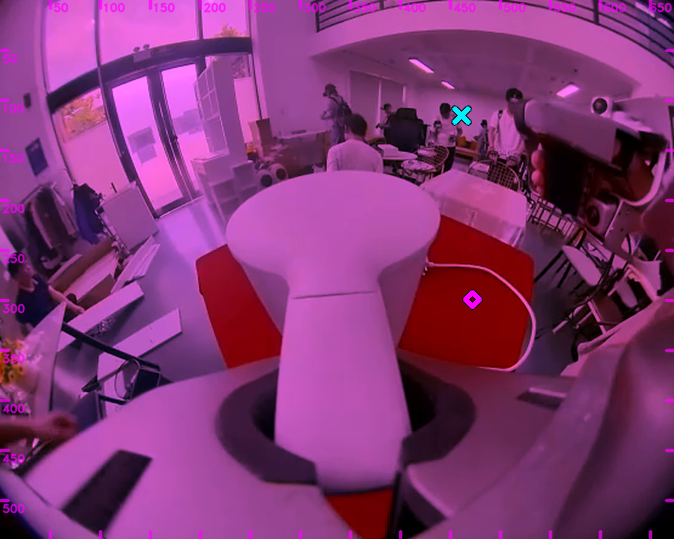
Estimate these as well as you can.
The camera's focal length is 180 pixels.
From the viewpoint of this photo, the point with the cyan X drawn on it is 11.3ft away.
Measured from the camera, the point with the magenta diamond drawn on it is 1.0ft away.
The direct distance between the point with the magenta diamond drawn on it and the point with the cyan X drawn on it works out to 20.2ft.
